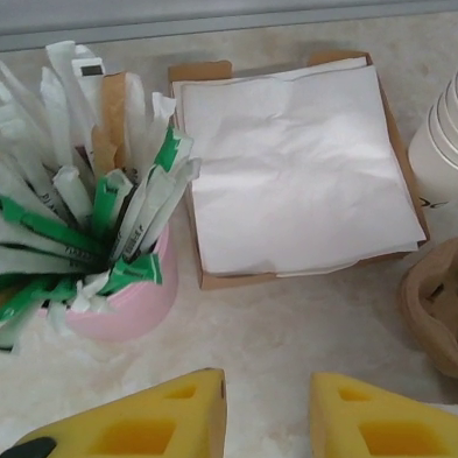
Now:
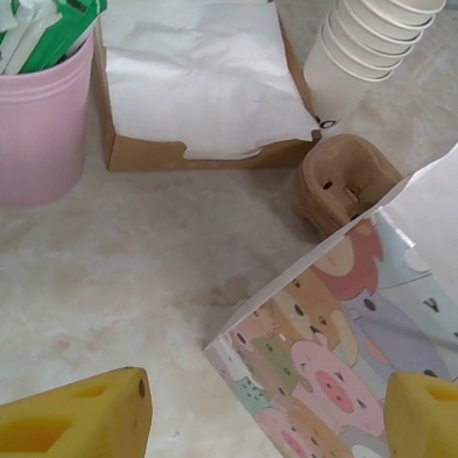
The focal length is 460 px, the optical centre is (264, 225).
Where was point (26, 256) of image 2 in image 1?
[129, 392]
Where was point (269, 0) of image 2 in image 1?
[368, 62]
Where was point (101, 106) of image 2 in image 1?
[191, 225]
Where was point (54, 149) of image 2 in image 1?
[142, 311]
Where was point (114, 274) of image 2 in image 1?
hidden
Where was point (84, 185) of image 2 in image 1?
[179, 309]
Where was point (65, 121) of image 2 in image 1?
[149, 293]
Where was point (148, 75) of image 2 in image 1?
[235, 187]
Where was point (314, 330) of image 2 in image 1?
out of view
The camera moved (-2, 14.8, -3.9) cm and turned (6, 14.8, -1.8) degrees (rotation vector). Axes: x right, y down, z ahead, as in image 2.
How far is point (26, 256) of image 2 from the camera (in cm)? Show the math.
Match in image 1: (129, 392)
Lens distortion: small
With the camera's turn undone = (129, 392) rotated by (-6, -14.8, 1.8) degrees = (-32, 468)
Shift in y = 468 - 256 = 212 px
Pixels from centre = 468 - 225 = 243 px
Depth = (focal length * move down - pixels from centre * move ahead) / shift = (460 * 14.8 - 243 * (-3.9)) / 212 = (6808 - (-947.7)) / 212 = 7755.7 / 212 = 36.6 cm
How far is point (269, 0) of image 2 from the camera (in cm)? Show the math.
Match in image 1: (368, 62)
Lens distortion: small
With the camera's turn undone = (368, 62) rotated by (-6, -14.8, 1.8) degrees = (250, 119)
Shift in y = 119 - 0 = 119 px
Pixels from centre = 119 - 225 = -106 px
Depth = (focal length * move down - pixels from centre * move ahead) / shift = (460 * 14.8 - (-106) * (-3.9)) / 119 = (6808 - 413.4) / 119 = 6394.6 / 119 = 53.7 cm
